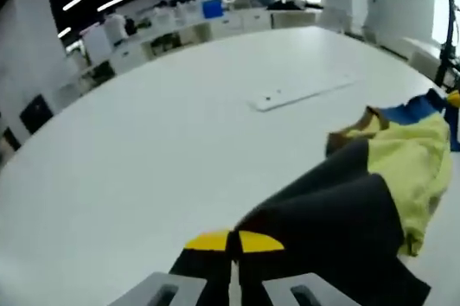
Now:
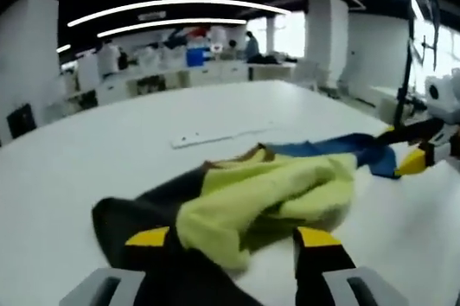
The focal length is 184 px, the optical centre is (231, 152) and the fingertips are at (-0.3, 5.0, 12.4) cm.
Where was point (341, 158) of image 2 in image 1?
[441, 124]
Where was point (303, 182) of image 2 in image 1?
[436, 154]
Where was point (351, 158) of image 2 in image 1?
[445, 124]
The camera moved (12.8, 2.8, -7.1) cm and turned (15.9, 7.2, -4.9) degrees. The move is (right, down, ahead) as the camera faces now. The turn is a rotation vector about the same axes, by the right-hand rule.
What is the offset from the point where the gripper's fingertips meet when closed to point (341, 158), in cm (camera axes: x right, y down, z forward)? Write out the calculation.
Same point in image 1: (441, 124)
Lens distortion: too large to triangulate
Depth ≈ 24.9 cm
Right of the camera ≈ 16.9 cm
Down from the camera ≈ 0.9 cm
Offset = (right, down, depth) − fingertips = (16.9, 0.9, 24.9) − (-0.3, 5.0, 12.4) = (17.2, -4.1, 12.5) cm
If I closed now, would that point be between the fingertips? no
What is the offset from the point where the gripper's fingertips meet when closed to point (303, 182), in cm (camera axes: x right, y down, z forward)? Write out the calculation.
Same point in image 1: (436, 154)
Lens distortion: too large to triangulate
Depth ≈ 20.1 cm
Right of the camera ≈ 8.3 cm
Down from the camera ≈ 3.5 cm
Offset = (right, down, depth) − fingertips = (8.3, 3.5, 20.1) − (-0.3, 5.0, 12.4) = (8.6, -1.5, 7.7) cm
If I closed now, would that point be between the fingertips? no
